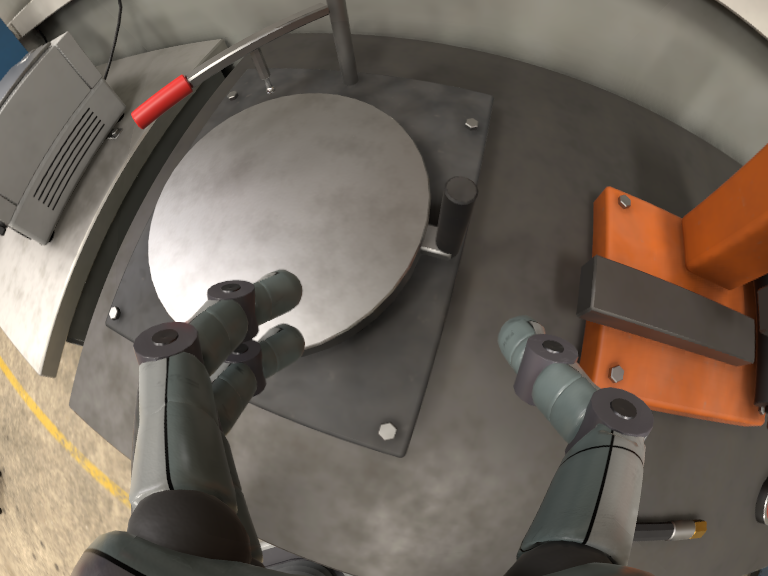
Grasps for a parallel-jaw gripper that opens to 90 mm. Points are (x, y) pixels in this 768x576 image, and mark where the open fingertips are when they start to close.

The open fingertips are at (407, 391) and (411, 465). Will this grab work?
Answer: No

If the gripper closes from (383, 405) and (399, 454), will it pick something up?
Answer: Yes

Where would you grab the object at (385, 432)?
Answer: [[384, 401], [391, 459]]

